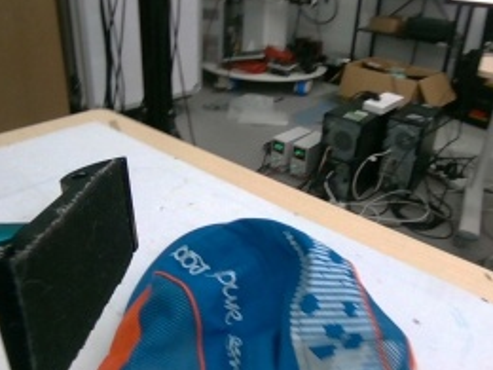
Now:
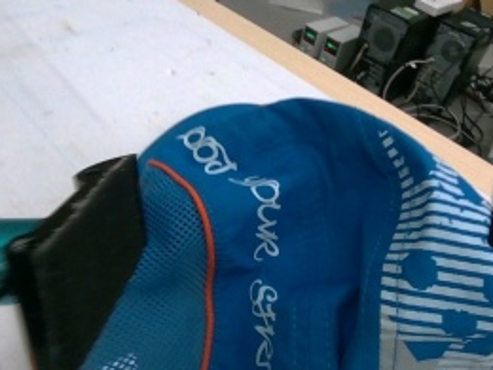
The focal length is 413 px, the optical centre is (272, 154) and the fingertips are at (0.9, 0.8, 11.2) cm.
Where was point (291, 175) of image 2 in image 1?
[242, 266]
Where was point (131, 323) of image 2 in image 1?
out of view
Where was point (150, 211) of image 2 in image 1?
[158, 300]
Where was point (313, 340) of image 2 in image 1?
[260, 359]
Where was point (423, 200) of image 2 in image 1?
[307, 265]
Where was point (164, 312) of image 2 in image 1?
[171, 364]
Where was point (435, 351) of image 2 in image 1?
[327, 350]
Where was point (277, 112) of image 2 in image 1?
[230, 230]
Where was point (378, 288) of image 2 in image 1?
[289, 319]
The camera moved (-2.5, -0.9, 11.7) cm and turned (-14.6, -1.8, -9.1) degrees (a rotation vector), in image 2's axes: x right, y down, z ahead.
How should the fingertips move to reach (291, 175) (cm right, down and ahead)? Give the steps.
In image 1: (242, 266)
Lens distortion: small
Without the rotation = (242, 266) rotated by (14.6, 1.8, 9.1) degrees = (247, 154)
Shift in x = 247 - 291 = -44 px
Pixels from centre = 247 - 272 = -25 px
Depth = (focal length * move right - pixels from centre * move ahead) / shift = (413 * (-2.5) - (-25) * 11.7) / (-44) = (-1032.5 - (-292.5)) / (-44) = -740 / (-44) = 16.8 cm
Right of the camera = (x - centre x) * depth / focal length = (291 - 272) * 16.8 / 413 = 0.8 cm
Down from the camera = (y - centre y) * depth / focal length = (175 - 154) * 16.8 / 413 = 0.9 cm
Offset = (right, down, depth) - fingertips = (0.8, 0.9, 16.8) - (0.9, 0.8, 11.2) = (-0.1, 0.1, 5.6) cm
Between the fingers? no
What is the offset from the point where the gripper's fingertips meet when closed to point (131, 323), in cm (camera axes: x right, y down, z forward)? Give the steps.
In image 1: out of view, so can't triangulate
Depth ~ 14.3 cm
Right of the camera = (x - centre x) * depth / focal length = (131 - 272) * 14.3 / 413 = -4.9 cm
Down from the camera = (y - centre y) * depth / focal length = (323 - 154) * 14.3 / 413 = 5.9 cm
Offset = (right, down, depth) - fingertips = (-4.9, 5.9, 14.3) - (0.9, 0.8, 11.2) = (-5.8, 5.1, 3.1) cm
Between the fingers? no
